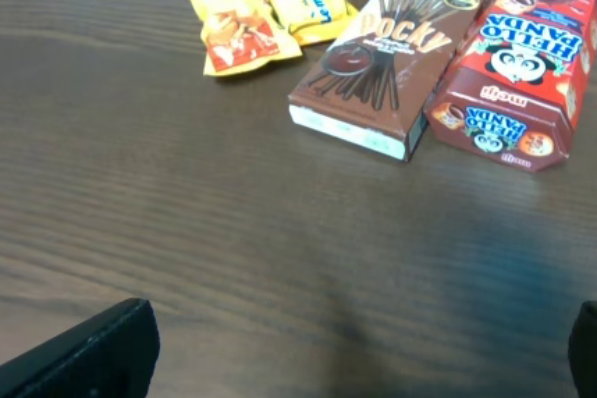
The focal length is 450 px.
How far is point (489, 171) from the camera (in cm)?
25.9
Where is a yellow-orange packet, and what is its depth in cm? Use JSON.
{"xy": [315, 10], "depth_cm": 32.2}
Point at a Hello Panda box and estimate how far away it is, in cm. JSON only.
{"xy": [503, 107], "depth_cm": 23.4}
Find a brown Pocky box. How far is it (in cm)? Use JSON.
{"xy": [358, 99], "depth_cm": 26.2}
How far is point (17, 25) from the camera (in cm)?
37.1
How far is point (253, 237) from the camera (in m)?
0.240
